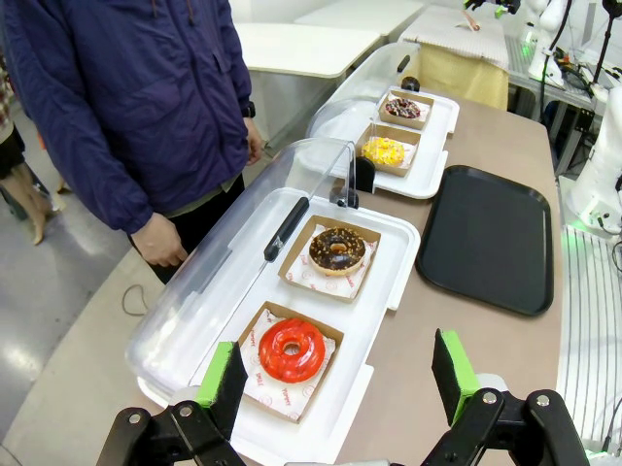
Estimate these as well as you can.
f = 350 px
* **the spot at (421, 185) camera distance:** 70cm
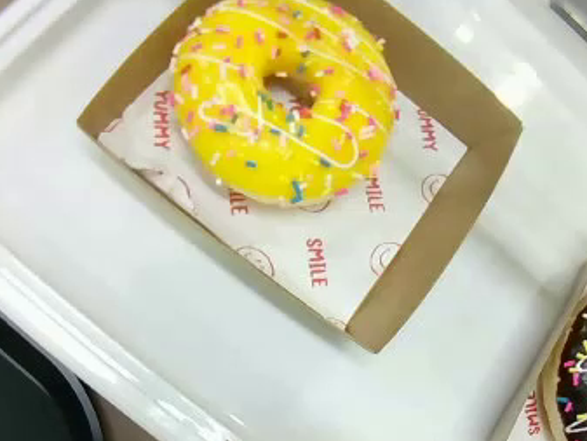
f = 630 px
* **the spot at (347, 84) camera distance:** 25cm
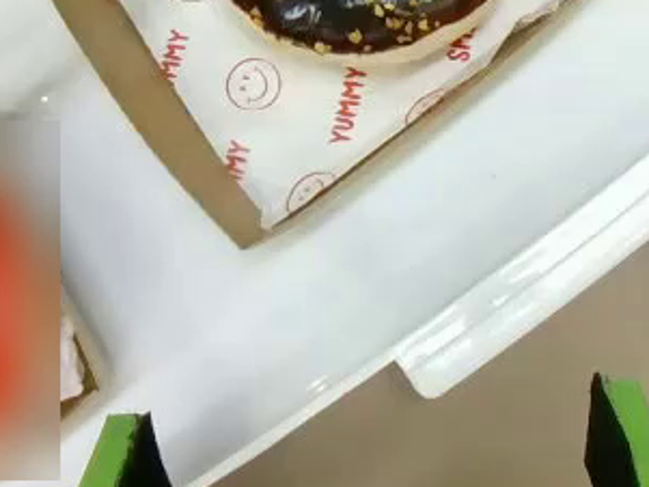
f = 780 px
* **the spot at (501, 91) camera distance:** 23cm
